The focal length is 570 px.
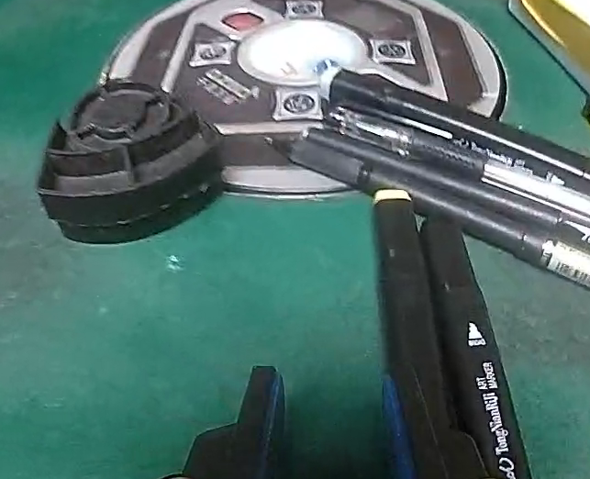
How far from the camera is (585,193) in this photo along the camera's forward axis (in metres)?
0.190

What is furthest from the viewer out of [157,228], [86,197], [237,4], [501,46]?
[237,4]

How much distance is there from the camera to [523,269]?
0.588ft

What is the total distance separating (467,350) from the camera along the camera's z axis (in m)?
0.144

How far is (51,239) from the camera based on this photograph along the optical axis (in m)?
0.195

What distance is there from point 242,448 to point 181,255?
0.104 m

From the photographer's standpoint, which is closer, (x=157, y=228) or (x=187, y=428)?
(x=187, y=428)

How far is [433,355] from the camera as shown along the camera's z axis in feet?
0.472

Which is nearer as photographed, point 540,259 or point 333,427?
point 333,427

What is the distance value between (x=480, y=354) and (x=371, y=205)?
0.246ft

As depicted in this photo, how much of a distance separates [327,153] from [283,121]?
1.36 inches

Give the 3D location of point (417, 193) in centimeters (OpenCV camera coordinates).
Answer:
(4.3, -1.6, 19.2)

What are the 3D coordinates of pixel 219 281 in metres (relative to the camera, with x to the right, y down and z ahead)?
(-0.024, 0.013, 0.180)

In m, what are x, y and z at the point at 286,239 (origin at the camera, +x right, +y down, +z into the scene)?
(-0.003, 0.000, 0.191)

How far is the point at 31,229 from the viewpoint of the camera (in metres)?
0.198

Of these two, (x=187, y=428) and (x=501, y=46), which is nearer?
(x=187, y=428)

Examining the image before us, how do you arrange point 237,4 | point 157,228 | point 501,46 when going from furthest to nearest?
point 237,4 > point 501,46 > point 157,228

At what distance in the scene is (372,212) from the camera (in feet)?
0.649

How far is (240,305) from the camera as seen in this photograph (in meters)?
0.174

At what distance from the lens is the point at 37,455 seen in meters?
0.142

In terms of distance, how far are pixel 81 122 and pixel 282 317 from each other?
10.6 cm

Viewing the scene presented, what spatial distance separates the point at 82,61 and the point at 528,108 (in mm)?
226

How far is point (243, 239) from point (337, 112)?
6.7 cm
